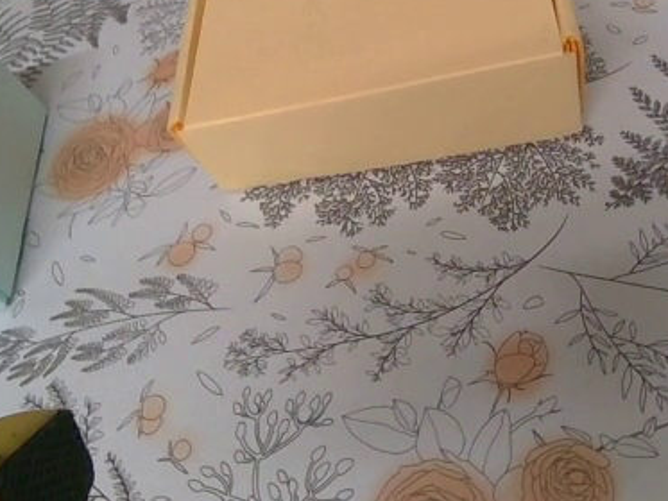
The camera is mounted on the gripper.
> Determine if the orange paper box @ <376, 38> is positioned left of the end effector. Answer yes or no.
yes
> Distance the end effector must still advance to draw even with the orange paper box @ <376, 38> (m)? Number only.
0.185
